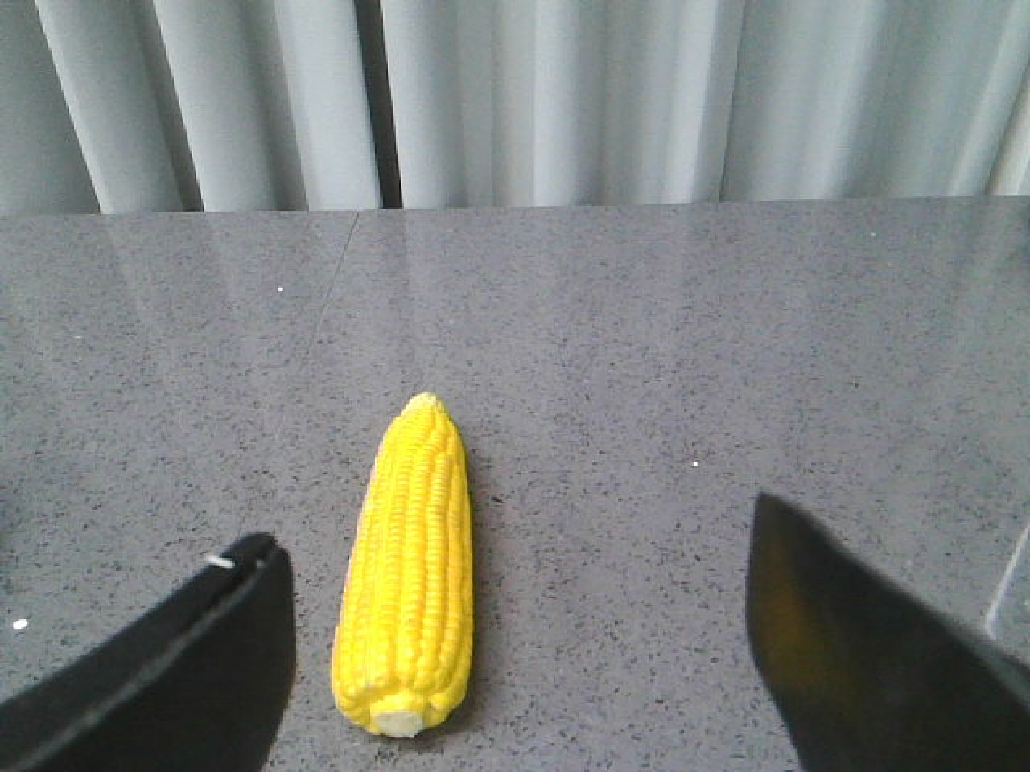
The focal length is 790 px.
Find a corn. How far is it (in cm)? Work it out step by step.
Pixel: (411, 563)
Endpoints: (350, 559), (473, 570)
Size in pixels = √((473 − 350)² + (570 − 559)²) = 123 px
Actual size ≈ 4.9 cm
Distance from the camera = focal length × actual size / size in pixels = 790 × 4.9 / 123 = 31.5 cm
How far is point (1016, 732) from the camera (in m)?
0.06
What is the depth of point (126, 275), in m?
0.59
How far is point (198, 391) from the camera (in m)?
0.47
